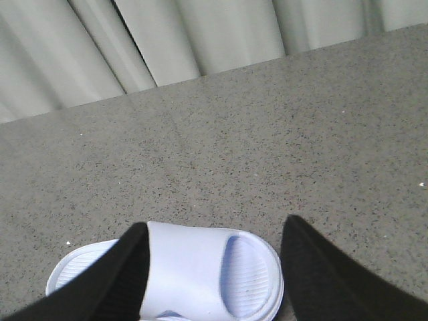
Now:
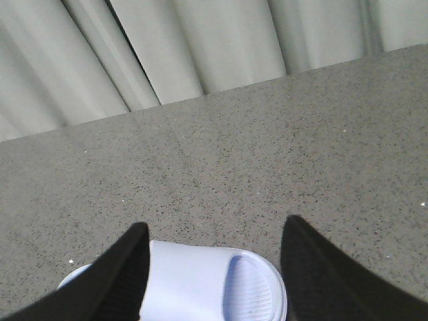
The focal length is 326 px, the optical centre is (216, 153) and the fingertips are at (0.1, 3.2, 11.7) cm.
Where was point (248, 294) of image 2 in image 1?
[244, 273]
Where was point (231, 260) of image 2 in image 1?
[228, 240]
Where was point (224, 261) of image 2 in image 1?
[221, 242]
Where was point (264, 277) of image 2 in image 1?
[261, 257]
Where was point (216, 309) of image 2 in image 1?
[213, 288]
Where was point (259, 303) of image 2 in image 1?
[255, 282]
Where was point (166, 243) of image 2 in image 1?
[164, 224]
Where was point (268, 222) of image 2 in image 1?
[265, 203]
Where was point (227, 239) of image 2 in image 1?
[225, 220]
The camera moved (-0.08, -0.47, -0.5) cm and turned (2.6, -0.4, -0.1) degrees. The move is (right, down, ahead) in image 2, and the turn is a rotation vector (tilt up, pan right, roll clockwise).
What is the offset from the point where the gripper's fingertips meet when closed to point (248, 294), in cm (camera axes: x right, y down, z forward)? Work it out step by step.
Same point in image 1: (244, 273)
Lens distortion: small
With the camera's turn undone = (244, 273) rotated by (-2.6, 0.4, 0.1) degrees = (247, 290)
Parallax in y = 290 - 294 = -4 px, too small to triangulate
Estimated depth: about 29.3 cm
Right of the camera: about 2.8 cm
Down from the camera: about 12.5 cm
Offset = (right, down, depth) - fingertips = (2.8, 12.5, 29.3) - (0.1, 3.2, 11.7) = (2.7, 9.3, 17.6) cm
Would the fingertips close on that exact spot? no
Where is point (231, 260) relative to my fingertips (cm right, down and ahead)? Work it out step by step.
Same point in image 1: (228, 240)
Lens distortion: small
With the camera's turn undone = (228, 240) rotated by (-2.6, 0.4, 0.1) degrees = (230, 256)
Parallax in y = 256 - 260 = -4 px, too small to triangulate
Estimated depth: about 30.4 cm
Right of the camera = (x - centre x) * depth / focal length = (231 - 216) * 30.4 / 326 = 1.4 cm
Down from the camera = (y - centre y) * depth / focal length = (260 - 153) * 30.4 / 326 = 10.0 cm
Offset = (right, down, depth) - fingertips = (1.4, 10.0, 30.4) - (0.1, 3.2, 11.7) = (1.3, 6.8, 18.7) cm
Would the fingertips close on that exact spot? no
